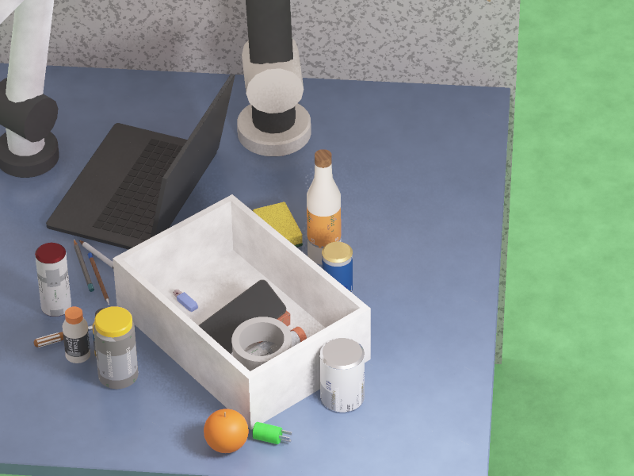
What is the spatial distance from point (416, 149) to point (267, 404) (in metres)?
0.75

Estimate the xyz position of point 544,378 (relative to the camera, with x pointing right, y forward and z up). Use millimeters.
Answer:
(478, 5422, -295)

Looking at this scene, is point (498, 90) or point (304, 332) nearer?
point (304, 332)

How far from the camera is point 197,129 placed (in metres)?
4.56

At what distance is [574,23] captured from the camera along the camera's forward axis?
6.33 metres

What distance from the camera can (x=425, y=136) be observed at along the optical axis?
15.899 feet

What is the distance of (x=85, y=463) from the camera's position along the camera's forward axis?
4.24 metres

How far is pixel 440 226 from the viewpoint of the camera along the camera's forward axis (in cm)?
465.8

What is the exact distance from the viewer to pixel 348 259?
440.5 cm

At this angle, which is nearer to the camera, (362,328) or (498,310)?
(362,328)

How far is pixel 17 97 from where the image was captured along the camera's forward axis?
4685 millimetres

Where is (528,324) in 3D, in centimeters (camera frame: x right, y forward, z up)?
(45.6, 554.1, -18.7)

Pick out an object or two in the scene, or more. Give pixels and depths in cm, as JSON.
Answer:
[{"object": "plug", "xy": [269, 433], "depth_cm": 424.6}, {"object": "can", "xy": [342, 374], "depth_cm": 425.0}]

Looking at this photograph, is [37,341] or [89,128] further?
[89,128]

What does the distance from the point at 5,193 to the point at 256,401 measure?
2.506 feet

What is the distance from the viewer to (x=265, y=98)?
4.72 meters

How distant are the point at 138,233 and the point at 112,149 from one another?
0.800 feet

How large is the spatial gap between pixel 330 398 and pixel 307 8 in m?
0.91
